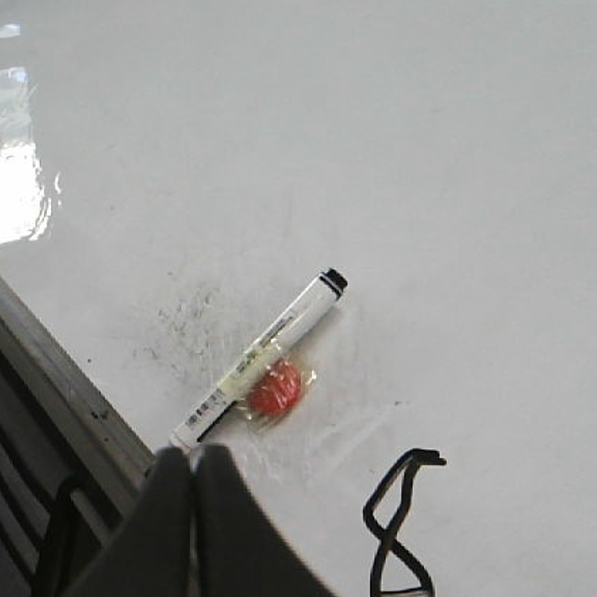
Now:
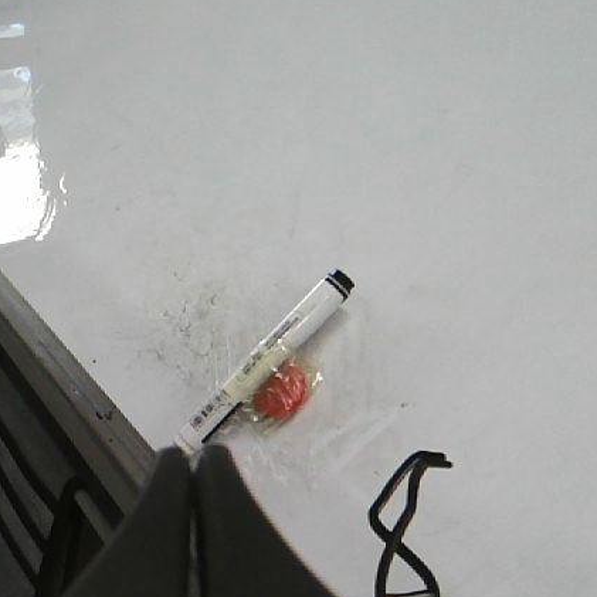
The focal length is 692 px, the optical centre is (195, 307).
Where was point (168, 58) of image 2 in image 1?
[162, 58]
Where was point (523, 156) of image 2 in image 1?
[516, 154]
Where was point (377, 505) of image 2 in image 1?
[372, 503]
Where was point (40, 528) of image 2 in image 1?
[36, 528]
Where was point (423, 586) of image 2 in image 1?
[417, 583]
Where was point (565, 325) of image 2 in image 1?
[558, 322]
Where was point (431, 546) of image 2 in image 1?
[425, 544]
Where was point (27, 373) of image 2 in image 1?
[23, 373]
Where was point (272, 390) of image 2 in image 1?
[267, 389]
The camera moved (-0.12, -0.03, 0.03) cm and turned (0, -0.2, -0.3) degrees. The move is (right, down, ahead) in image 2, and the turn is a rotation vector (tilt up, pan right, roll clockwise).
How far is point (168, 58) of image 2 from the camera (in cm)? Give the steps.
In image 1: (162, 58)
Lens distortion: small
Without the rotation = (162, 58) rotated by (0, 0.2, 0.3) degrees = (166, 58)
Shift in x = 166 - 168 = -2 px, too small to triangulate
Estimated depth ≈ 55.4 cm
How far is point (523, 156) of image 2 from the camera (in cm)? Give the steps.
In image 1: (516, 154)
Lens distortion: small
Without the rotation = (516, 154) rotated by (0, 0.2, 0.3) degrees = (520, 155)
Shift in x = 520 - 523 = -3 px, too small to triangulate
Estimated depth ≈ 34.5 cm
